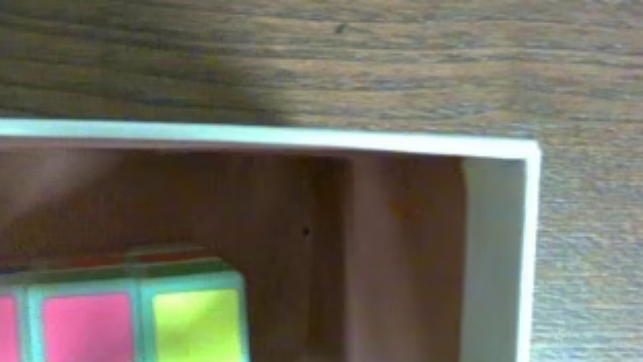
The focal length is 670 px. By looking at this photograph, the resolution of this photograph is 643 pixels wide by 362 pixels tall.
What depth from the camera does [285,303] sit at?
0.176 meters

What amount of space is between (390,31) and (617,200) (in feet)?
0.264

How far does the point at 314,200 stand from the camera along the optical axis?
0.177 metres

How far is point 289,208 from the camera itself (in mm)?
176

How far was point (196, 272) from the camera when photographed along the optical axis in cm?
11.4

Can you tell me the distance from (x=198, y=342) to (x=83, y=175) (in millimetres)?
70

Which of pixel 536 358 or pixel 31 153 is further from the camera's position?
pixel 536 358

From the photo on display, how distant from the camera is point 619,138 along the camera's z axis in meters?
0.205

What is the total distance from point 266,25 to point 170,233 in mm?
59

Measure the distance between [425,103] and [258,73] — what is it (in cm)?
4.6

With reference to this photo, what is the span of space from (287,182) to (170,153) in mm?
31

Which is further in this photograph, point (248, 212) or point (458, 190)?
point (248, 212)

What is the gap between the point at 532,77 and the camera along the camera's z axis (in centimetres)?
19.7

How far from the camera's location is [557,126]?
200 mm

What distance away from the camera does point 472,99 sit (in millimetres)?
192

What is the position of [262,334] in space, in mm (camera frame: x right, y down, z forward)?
(-16, 40, 174)

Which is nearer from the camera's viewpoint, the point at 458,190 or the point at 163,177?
the point at 458,190

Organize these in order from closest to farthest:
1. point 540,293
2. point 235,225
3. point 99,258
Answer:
1. point 99,258
2. point 235,225
3. point 540,293

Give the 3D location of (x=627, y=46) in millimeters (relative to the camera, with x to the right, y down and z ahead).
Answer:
(81, -36, 205)

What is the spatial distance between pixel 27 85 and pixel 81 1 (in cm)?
2.5

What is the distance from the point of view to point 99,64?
163 mm

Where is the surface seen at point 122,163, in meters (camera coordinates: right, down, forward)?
(-0.050, -0.005, 0.163)

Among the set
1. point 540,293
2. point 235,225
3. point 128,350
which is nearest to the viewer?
point 128,350
